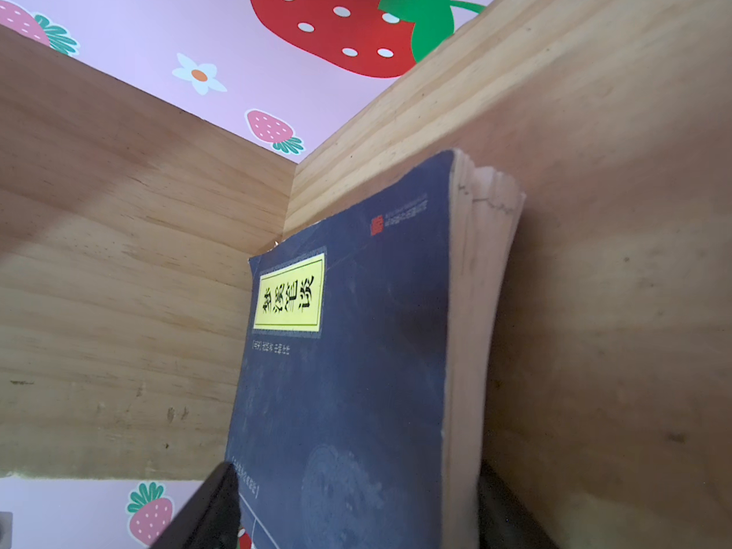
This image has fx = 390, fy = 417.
Do you think the yellow label at (x=290, y=294) or point (x=427, y=249) is closer to the camera?
point (x=427, y=249)

What's the range from the camera to point (x=587, y=144) in centimeters?
10.3 centimeters

How far would I have to move to get from the yellow label at (x=290, y=294) to point (x=274, y=335) in a straight line in centimeters?
2.3 centimeters

Measure point (x=171, y=405) to point (x=427, y=249), straight line. (in centimeters)
18.0 centimeters

Let me know the depth of point (x=274, y=335). (in centimeters)
19.0 centimeters

Are the camera and point (x=191, y=66) more than 100 centimeters apart? Answer yes or no.
no

Point (x=694, y=79) closer than point (x=163, y=463)? Answer yes or no.
yes

What's the 3D distance point (x=191, y=66) to point (x=163, y=463) in centimeters?
40.9 centimeters

